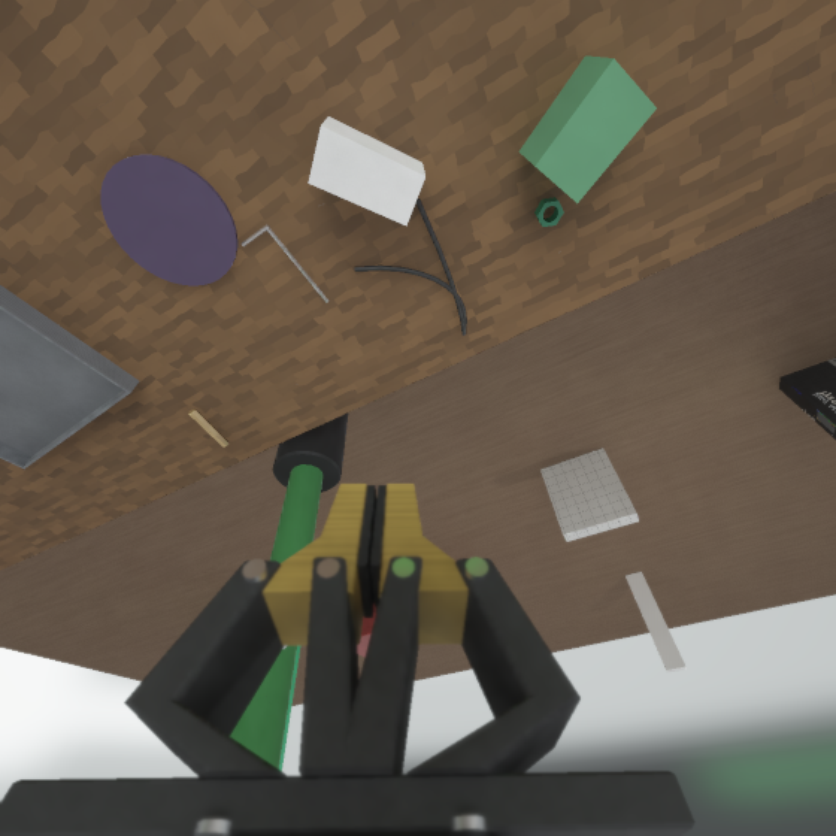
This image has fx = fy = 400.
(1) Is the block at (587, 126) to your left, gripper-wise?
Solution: No
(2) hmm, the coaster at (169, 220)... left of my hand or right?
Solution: Left, no doubt.
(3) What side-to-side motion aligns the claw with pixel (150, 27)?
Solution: Just about 6.2 inches to the left.
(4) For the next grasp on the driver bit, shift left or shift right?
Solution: left
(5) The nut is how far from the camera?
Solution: Close to 13.5 inches.
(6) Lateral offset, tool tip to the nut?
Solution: 5.1 inches to the right to line up with the nut.
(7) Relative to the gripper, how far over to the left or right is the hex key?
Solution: Looks like 4.4 inches to the left.
